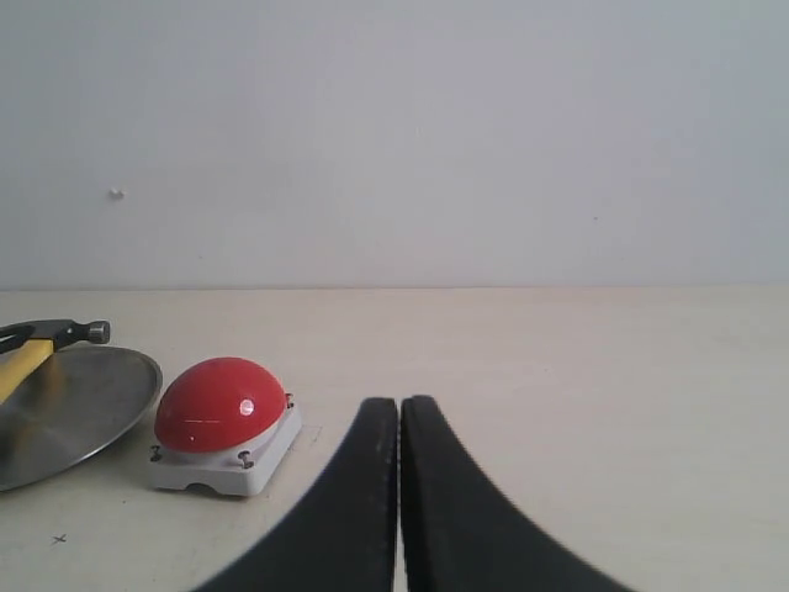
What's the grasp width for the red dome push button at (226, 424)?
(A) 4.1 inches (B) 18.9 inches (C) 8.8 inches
A
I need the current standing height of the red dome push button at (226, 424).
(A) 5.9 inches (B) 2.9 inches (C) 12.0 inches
B
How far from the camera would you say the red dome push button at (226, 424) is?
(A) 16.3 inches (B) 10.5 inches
A
